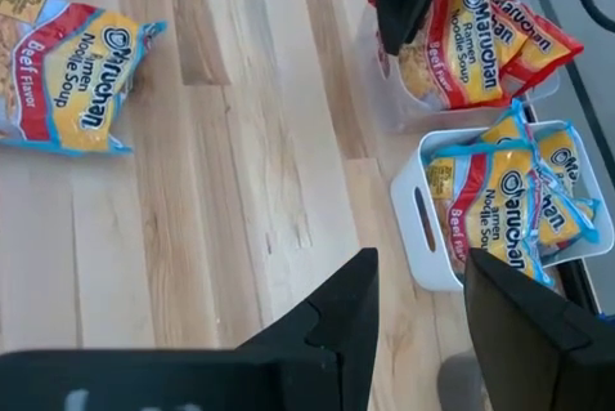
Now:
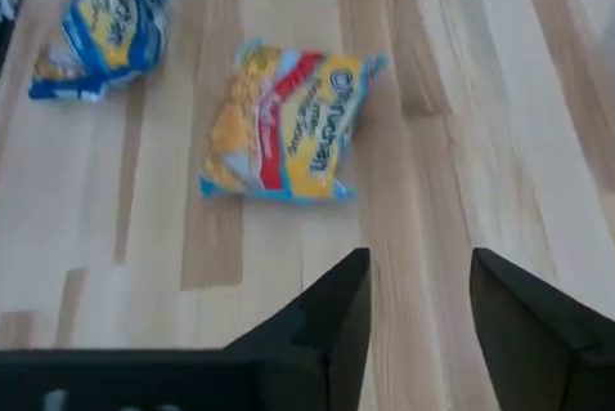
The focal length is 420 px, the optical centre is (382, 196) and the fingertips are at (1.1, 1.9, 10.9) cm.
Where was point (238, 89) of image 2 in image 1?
out of view
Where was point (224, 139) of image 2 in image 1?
out of view
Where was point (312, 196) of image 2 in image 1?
[84, 149]
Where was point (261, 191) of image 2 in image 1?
[23, 141]
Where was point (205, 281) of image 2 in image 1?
out of view
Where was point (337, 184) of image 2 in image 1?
[112, 139]
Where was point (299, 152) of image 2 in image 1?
[69, 105]
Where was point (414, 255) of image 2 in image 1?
[189, 204]
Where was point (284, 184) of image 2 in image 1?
[52, 136]
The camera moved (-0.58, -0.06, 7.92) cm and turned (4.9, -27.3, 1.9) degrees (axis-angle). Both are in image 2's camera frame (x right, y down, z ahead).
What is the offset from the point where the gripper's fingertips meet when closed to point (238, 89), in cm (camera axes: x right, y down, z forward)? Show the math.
In image 1: out of view, so can't triangulate
Estimated depth ≈ 31.5 cm
Right of the camera = (x − centre x) × depth / focal length = (238 − 382) × 31.5 / 420 = -10.8 cm
Down from the camera = (y − centre y) × depth / focal length = (89 − 196) × 31.5 / 420 = -8.0 cm
From the fingertips = (right, down, depth) − fingertips = (-10.8, -8.0, 31.5) − (1.1, 1.9, 10.9) = (-11.9, -9.9, 20.6) cm
Between the fingers? no
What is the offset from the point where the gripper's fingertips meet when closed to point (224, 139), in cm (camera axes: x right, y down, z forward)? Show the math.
In image 1: out of view, so can't triangulate
Estimated depth ≈ 30.1 cm
Right of the camera = (x − centre x) × depth / focal length = (224 − 382) × 30.1 / 420 = -11.3 cm
Down from the camera = (y − centre y) × depth / focal length = (139 − 196) × 30.1 / 420 = -4.1 cm
From the fingertips = (right, down, depth) − fingertips = (-11.3, -4.1, 30.1) − (1.1, 1.9, 10.9) = (-12.4, -6.0, 19.2) cm
Between the fingers? no
